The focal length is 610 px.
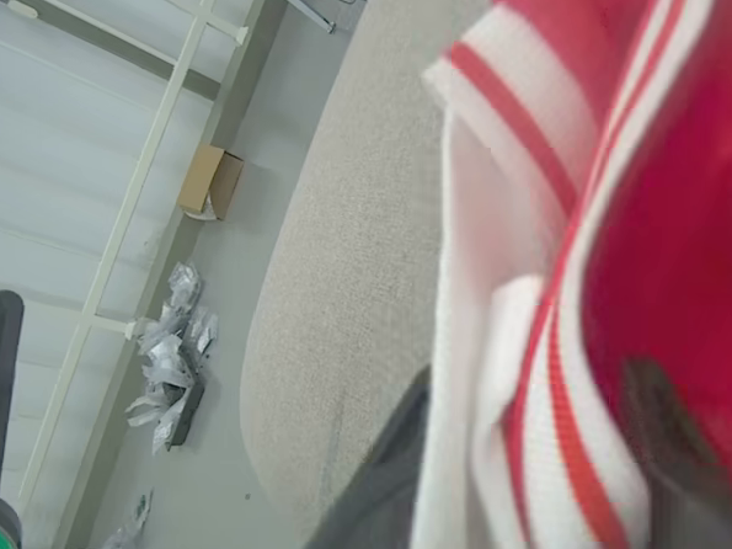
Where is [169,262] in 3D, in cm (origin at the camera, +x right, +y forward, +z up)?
(-52.8, 186.5, 3.3)

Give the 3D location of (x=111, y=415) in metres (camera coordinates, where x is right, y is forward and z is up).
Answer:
(-0.709, 1.961, -0.405)

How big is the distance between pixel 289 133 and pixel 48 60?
2.227 feet

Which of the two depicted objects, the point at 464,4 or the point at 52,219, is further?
the point at 52,219

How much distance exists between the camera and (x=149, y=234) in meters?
1.89

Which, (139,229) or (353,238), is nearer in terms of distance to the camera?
(353,238)

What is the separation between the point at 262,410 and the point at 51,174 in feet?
5.31

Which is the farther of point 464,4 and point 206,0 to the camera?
point 206,0

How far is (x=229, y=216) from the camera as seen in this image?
1715 mm

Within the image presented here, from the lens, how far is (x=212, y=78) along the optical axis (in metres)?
1.84

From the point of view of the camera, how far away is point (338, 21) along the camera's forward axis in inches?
56.30

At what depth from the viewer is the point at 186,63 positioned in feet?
5.94

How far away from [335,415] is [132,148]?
170.0cm

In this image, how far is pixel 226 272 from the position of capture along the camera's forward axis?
1611 millimetres

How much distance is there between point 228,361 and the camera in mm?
1468

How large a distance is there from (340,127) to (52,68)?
1555 millimetres

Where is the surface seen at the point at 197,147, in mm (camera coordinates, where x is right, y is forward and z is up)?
(-457, 1863, 359)

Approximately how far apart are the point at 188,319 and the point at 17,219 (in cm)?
51.0

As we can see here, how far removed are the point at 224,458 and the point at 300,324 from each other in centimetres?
108.0

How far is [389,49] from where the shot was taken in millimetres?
424

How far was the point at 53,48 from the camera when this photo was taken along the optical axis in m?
1.74
